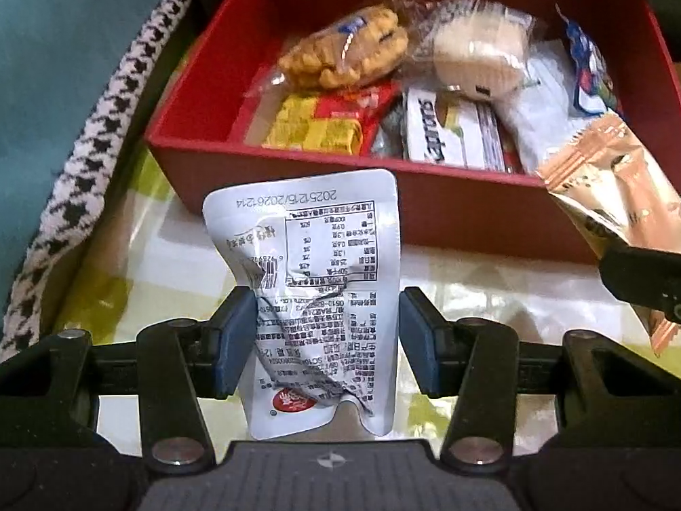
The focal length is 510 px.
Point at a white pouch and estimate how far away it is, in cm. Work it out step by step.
Position in the image: (315, 296)
Edges: (299, 178), (315, 429)
Apparent size = √((315 − 299)² + (429 − 178)²) = 252 px
Actual size ≈ 8.2 cm
Distance = focal length × actual size ÷ apparent size = 510 × 8.2 ÷ 252 = 16.6 cm
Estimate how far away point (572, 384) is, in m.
0.081
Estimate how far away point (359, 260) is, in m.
0.156
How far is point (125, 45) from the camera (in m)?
0.289
